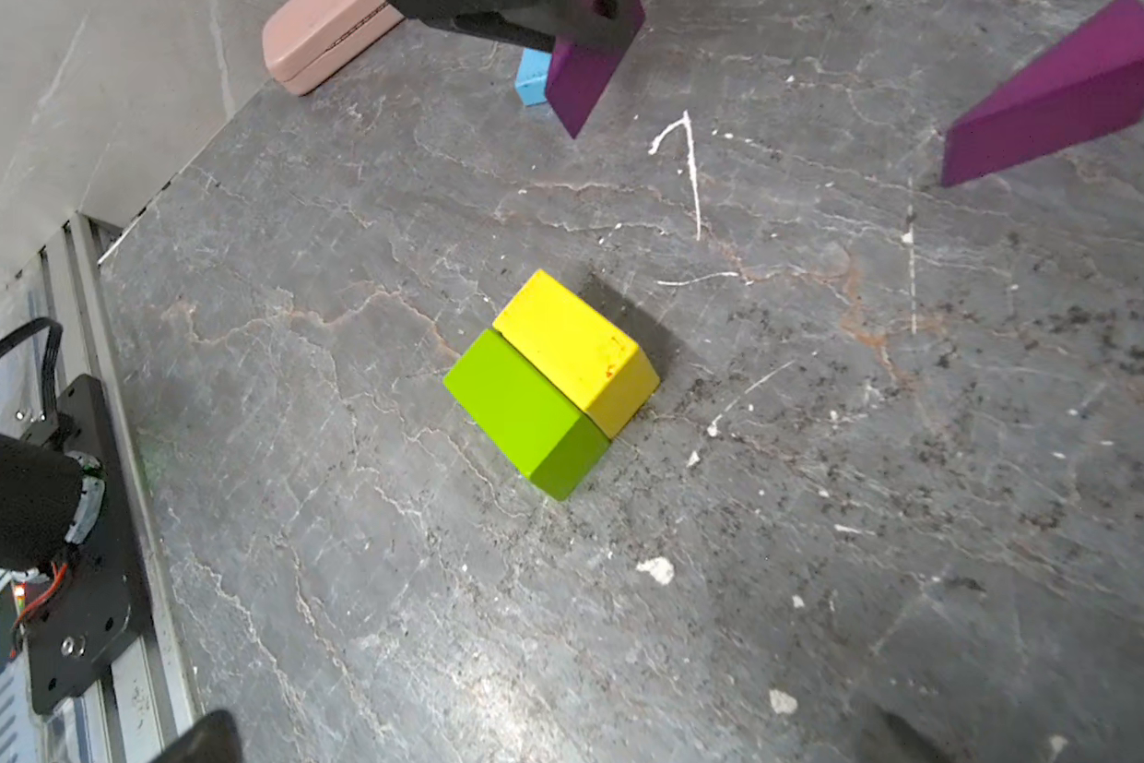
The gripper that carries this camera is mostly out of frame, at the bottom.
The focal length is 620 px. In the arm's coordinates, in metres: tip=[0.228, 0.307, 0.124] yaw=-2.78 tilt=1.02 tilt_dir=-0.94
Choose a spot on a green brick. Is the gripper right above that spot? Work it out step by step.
Green brick: pixel (552, 443)
Where the gripper would land: (716, 746)
Offset right in the image: about -0.042 m
Offset up in the image: about 0.087 m
Image right, in the arm's axes = (cos(yaw), sin(yaw)) = (cos(-2.78), sin(-2.78)) = (-0.935, -0.354)
Image up, in the arm's axes = (-sin(yaw), cos(yaw)) = (0.354, -0.935)
Move = offset right * image right + offset up * image up = -0.042 * (-0.935, -0.354) + 0.087 * (0.354, -0.935) = (0.070, -0.066) m
Goal = tip + move = (0.228, 0.307) + (0.070, -0.066) = (0.298, 0.241) m
Length of the move = sqrt(0.070^2 + (-0.066)^2) = 0.096 m
Lined up (within 0.02 m)? 0.096 >= 0.02, so no
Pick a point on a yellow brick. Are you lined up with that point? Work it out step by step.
Yellow brick: pixel (589, 358)
Where the gripper would land: (716, 746)
Offset right in the image: about -0.027 m
Offset up in the image: about 0.116 m
Image right, in the arm's axes = (cos(yaw), sin(yaw)) = (cos(-2.78), sin(-2.78)) = (-0.935, -0.354)
Image up, in the arm's axes = (-sin(yaw), cos(yaw)) = (0.354, -0.935)
Move = offset right * image right + offset up * image up = -0.027 * (-0.935, -0.354) + 0.116 * (0.354, -0.935) = (0.066, -0.099) m
Goal = tip + move = (0.228, 0.307) + (0.066, -0.099) = (0.294, 0.208) m
Length of the move = sqrt(0.066^2 + (-0.099)^2) = 0.119 m
Lined up (within 0.02 m)? 0.119 >= 0.02, so no
